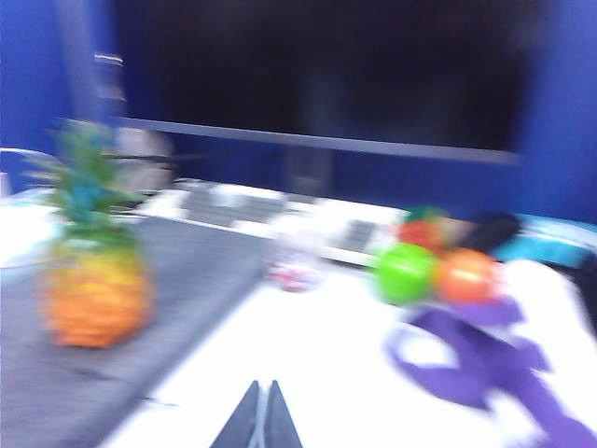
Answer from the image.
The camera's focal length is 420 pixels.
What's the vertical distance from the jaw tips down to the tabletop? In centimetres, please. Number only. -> 24.4
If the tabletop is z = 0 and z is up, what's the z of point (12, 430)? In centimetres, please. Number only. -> 2.7
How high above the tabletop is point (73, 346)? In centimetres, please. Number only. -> 2.4
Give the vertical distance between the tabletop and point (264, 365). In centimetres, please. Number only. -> 0.0
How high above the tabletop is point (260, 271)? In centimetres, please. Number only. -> 1.8
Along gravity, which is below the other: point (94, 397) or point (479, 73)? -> point (94, 397)
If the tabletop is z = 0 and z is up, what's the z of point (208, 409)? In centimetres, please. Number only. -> 0.0
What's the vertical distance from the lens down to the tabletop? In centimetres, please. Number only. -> 31.7
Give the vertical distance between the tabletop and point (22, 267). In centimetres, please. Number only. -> 1.6
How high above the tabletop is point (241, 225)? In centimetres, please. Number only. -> 3.6
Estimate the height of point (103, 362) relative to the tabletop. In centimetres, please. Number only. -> 2.4
